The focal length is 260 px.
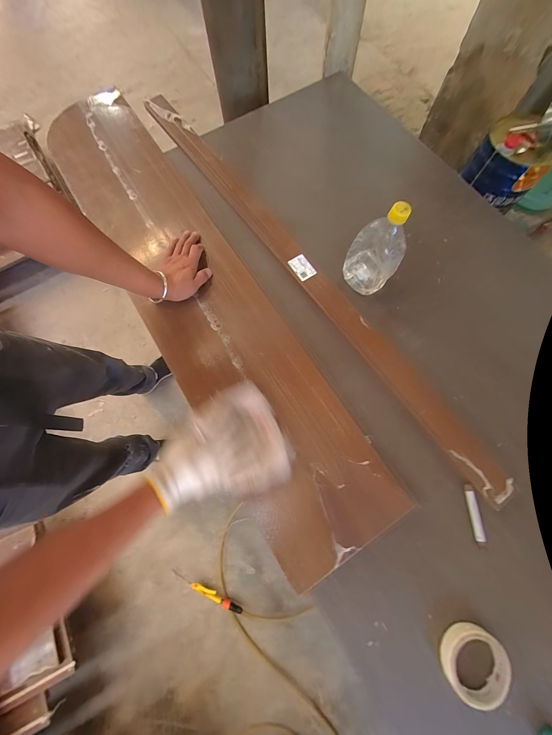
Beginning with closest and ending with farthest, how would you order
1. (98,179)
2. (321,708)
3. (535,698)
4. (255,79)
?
(535,698) < (98,179) < (255,79) < (321,708)

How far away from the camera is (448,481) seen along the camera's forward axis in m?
0.470

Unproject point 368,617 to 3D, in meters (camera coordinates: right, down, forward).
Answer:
(0.153, 0.414, 0.422)

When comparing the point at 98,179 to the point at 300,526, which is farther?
the point at 98,179

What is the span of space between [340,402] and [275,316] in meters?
0.223

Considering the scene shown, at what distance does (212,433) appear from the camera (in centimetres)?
43.9

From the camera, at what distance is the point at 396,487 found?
1.494 feet

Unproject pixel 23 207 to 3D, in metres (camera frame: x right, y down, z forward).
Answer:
(-0.281, -0.178, 0.283)

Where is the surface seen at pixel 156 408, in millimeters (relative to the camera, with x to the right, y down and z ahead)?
(-533, 184, 1137)

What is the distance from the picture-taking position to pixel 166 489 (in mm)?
400

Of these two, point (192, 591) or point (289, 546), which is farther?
point (192, 591)

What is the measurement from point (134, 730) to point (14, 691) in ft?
1.294

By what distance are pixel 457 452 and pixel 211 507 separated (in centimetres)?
90.0

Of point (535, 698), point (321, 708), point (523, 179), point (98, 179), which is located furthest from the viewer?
point (523, 179)

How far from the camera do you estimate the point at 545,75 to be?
105.3 centimetres

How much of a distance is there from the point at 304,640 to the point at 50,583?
1.019 meters

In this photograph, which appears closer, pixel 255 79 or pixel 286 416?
pixel 286 416

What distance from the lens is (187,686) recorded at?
34.65 inches

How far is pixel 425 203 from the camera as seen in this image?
692 millimetres

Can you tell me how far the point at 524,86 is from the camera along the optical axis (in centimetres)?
106.9

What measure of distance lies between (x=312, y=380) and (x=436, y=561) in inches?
14.57

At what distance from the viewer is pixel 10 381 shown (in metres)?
0.467

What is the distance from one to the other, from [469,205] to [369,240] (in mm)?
381
